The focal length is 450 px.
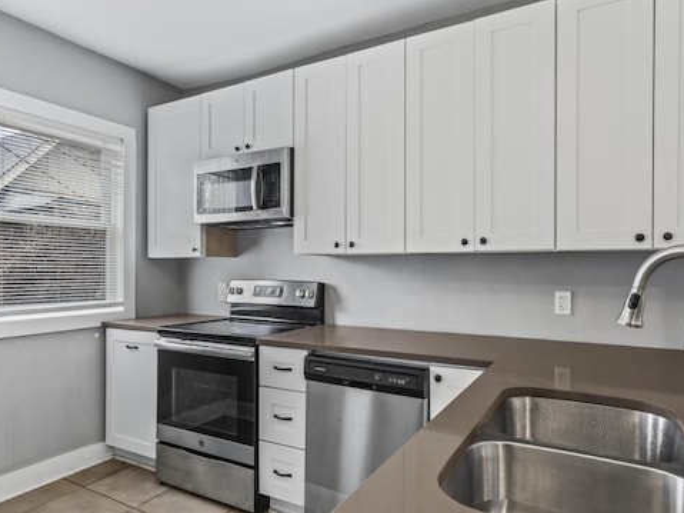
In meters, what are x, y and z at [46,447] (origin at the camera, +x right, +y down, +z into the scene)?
(-1.74, 1.13, 2.69)

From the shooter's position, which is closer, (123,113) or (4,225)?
(4,225)

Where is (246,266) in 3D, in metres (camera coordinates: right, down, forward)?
(-0.67, 0.07, 3.17)

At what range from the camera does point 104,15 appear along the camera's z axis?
8.26 ft

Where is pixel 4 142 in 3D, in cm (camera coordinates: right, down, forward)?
(-186, -63, 257)

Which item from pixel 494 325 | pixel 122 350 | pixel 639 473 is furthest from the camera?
pixel 122 350

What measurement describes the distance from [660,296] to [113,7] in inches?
120

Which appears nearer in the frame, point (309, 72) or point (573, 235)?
point (573, 235)

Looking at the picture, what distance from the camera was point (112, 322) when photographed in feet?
9.80

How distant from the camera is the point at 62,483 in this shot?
2.66 metres

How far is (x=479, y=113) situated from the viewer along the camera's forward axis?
80.7 inches

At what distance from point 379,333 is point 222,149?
1.54 metres

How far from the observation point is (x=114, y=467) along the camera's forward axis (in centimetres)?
288

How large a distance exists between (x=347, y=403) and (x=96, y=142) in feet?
7.78

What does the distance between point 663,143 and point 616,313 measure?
77 cm

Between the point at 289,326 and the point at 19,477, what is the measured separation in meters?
1.70

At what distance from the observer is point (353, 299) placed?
8.98 feet

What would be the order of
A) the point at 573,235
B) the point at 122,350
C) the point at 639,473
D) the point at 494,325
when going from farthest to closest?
the point at 122,350 → the point at 494,325 → the point at 573,235 → the point at 639,473

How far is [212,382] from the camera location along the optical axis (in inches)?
96.7

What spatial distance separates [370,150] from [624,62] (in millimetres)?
1151

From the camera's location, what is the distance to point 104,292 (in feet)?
10.1

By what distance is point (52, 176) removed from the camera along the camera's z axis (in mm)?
2788
